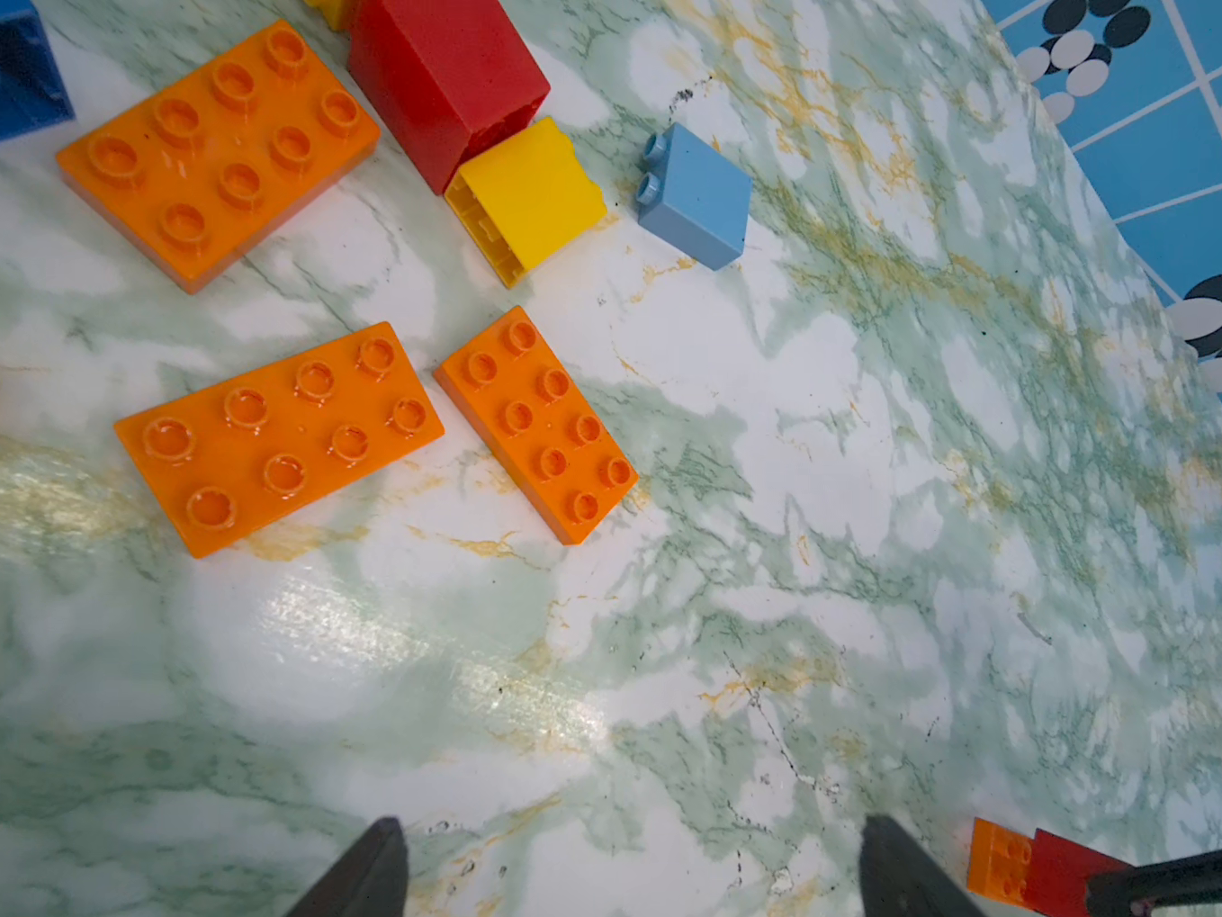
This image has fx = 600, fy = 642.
Is the lego at 211,163 or the blue brick at 692,196 the nearer one?
[A] the blue brick [B] the lego
=> B
Let me know whether the blue brick at 692,196 exceeds 0.7in in width.
[A] Yes [B] No
=> A
